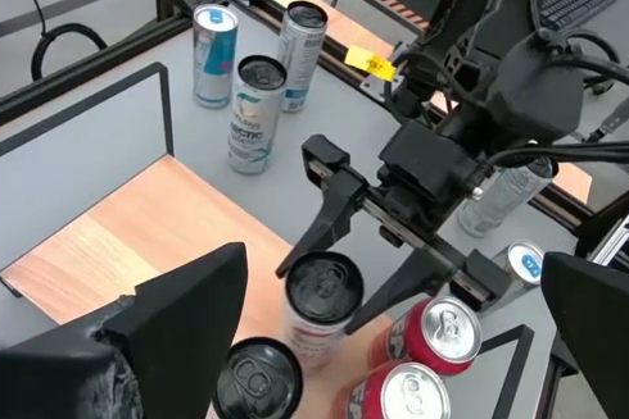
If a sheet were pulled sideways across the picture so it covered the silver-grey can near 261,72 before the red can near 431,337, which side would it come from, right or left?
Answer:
left
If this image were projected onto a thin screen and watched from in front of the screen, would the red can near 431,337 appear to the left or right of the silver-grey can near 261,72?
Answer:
right
